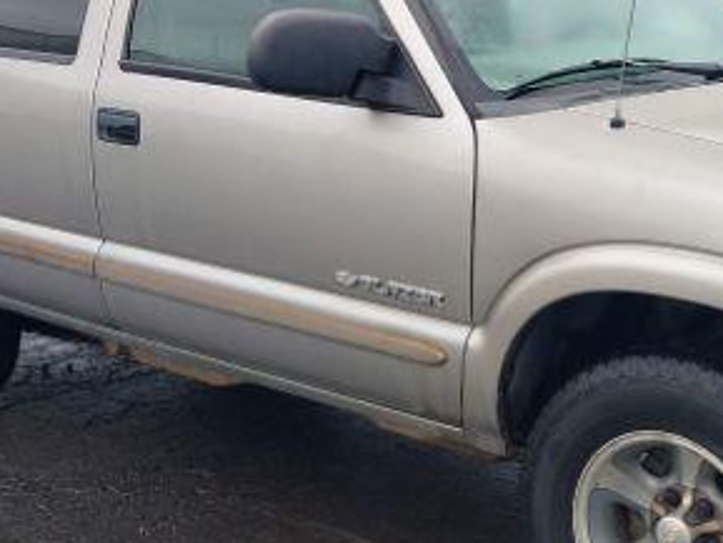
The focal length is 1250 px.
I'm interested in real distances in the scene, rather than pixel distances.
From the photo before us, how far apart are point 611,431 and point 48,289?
6.76 ft

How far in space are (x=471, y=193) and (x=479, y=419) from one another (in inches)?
22.0

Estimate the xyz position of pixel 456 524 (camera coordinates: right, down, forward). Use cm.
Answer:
(29, 76, 374)

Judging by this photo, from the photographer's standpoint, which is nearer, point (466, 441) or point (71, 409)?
point (466, 441)

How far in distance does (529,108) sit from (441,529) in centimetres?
137

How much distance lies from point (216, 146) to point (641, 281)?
4.32 feet

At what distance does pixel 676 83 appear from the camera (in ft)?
10.7

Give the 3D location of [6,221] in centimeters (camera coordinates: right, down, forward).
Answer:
(-111, -16, 414)

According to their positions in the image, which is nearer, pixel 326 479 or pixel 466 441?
pixel 466 441

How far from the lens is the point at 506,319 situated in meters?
2.87

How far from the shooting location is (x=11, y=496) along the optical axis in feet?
13.2

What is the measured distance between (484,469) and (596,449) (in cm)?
141

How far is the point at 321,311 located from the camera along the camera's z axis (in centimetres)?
327

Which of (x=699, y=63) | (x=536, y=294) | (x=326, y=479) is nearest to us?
(x=536, y=294)

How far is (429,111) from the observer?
9.82ft

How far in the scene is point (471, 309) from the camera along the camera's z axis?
297 centimetres

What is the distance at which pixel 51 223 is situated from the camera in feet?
13.1

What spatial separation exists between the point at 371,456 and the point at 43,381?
5.09 ft

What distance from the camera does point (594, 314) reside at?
2904 mm

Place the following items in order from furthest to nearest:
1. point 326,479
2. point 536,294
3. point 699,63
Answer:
point 326,479
point 699,63
point 536,294

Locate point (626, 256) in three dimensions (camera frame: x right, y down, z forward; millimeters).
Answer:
(566, -32, 2638)

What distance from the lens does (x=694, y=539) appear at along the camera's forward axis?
8.91 feet

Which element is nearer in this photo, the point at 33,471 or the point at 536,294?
the point at 536,294
